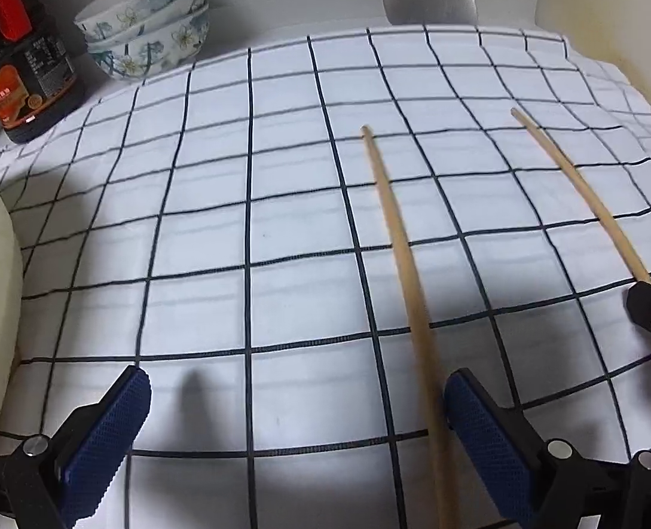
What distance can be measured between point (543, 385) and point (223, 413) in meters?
0.12

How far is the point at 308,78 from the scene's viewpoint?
0.767ft

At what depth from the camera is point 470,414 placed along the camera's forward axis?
9.2 cm

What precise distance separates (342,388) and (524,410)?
67mm

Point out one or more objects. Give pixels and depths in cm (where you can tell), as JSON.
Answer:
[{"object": "soy sauce bottle", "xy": [11, 41]}, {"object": "white checked cloth", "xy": [202, 238], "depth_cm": 16.5}]

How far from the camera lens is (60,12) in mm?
250

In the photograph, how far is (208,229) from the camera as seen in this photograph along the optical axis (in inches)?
6.60

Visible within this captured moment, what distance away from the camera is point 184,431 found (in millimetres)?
114

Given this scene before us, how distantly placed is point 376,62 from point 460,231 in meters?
0.16

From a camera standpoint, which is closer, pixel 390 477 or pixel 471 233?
pixel 390 477

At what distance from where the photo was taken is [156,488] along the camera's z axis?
101mm

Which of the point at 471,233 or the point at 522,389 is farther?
the point at 471,233

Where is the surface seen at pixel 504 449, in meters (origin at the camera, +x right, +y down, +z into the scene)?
(0.043, 0.043, 0.071)

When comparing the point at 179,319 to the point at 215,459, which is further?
the point at 179,319

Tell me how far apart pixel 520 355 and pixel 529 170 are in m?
0.11

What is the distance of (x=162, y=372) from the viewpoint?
5.02 inches

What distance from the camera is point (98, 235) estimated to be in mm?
171

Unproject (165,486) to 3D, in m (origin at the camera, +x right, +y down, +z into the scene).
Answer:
(-0.054, 0.077, 0.101)
